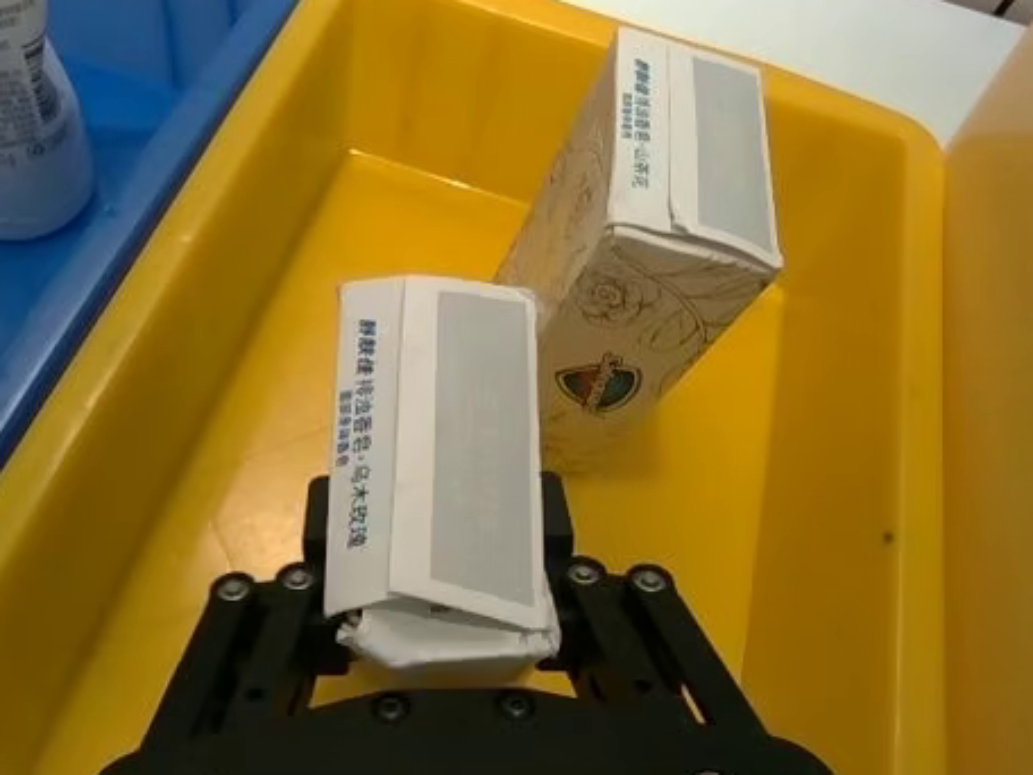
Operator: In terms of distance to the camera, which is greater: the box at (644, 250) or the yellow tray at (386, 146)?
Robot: The farther one is the yellow tray.
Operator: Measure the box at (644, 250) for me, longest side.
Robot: It measures roughly 9.9cm.
